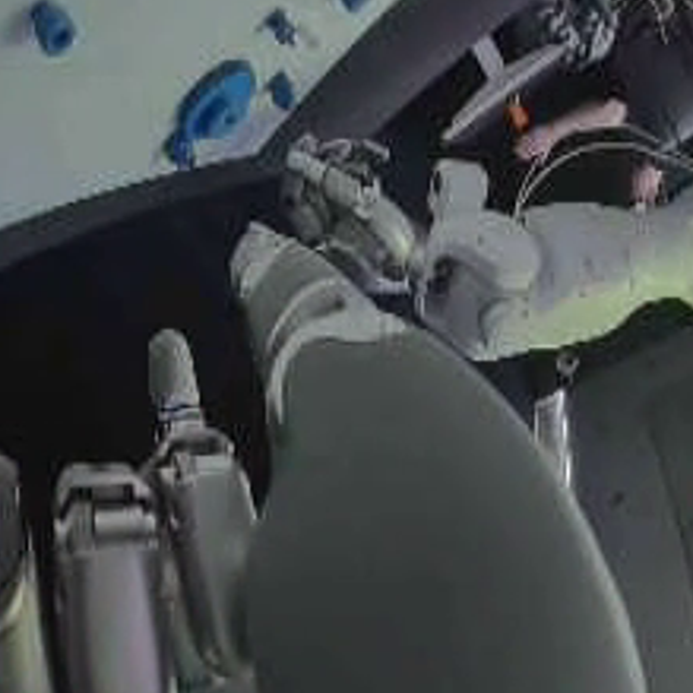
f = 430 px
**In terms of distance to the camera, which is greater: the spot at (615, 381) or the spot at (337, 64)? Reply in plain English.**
The spot at (615, 381) lies farther out.

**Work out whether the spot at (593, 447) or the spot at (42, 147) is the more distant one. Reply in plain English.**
The spot at (593, 447) is the farther one.

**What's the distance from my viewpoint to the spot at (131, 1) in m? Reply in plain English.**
It's about 0.15 m away.

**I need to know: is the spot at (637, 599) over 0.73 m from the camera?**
yep

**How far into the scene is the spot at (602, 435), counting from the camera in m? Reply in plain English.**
2.05 m.

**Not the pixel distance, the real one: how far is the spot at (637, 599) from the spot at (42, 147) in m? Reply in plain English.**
My estimate is 1.95 m.

